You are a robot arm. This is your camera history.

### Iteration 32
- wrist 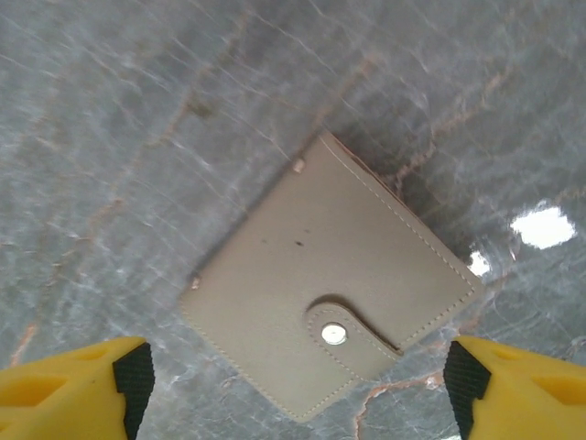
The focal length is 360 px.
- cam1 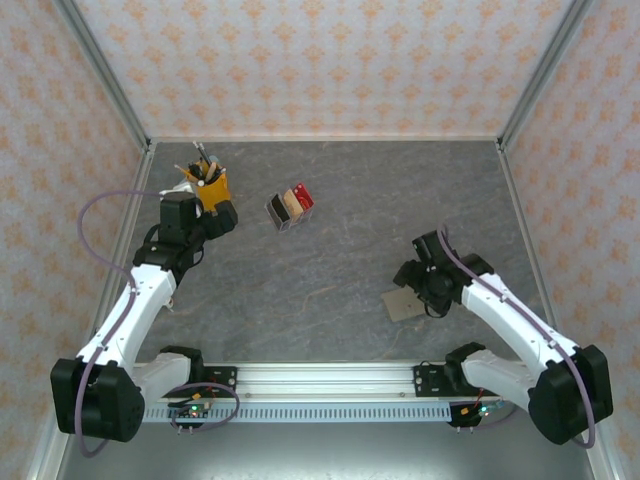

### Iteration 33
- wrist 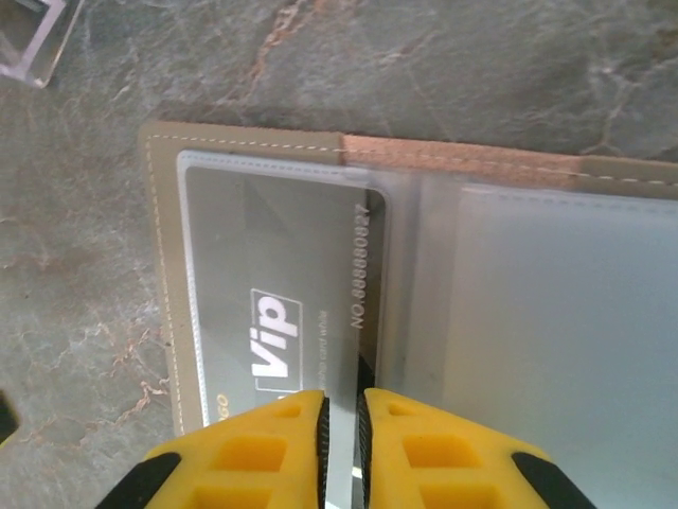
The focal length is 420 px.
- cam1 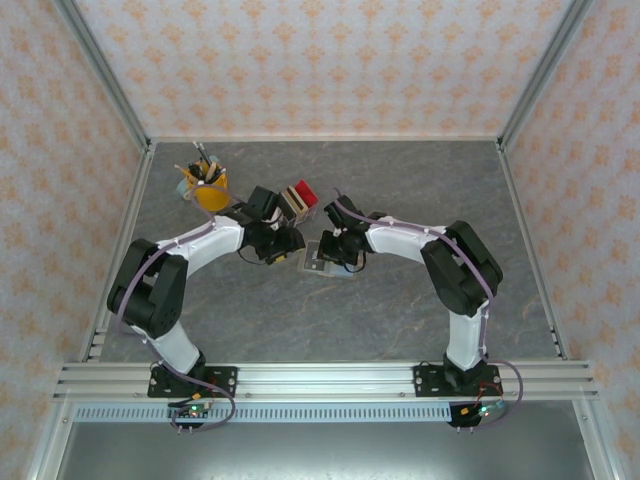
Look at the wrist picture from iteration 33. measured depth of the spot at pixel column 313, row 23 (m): 0.084
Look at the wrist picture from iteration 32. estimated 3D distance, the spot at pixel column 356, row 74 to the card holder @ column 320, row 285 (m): 0.081
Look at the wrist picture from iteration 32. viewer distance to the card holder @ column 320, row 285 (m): 0.141
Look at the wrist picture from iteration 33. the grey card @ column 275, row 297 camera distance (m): 0.104
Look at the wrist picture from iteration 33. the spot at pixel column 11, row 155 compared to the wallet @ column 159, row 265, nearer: wallet @ column 159, row 265
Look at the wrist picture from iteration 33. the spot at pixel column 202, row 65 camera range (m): 0.100
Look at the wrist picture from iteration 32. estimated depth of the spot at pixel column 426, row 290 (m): 0.131
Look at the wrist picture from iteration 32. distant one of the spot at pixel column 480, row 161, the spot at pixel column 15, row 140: spot at pixel column 15, row 140
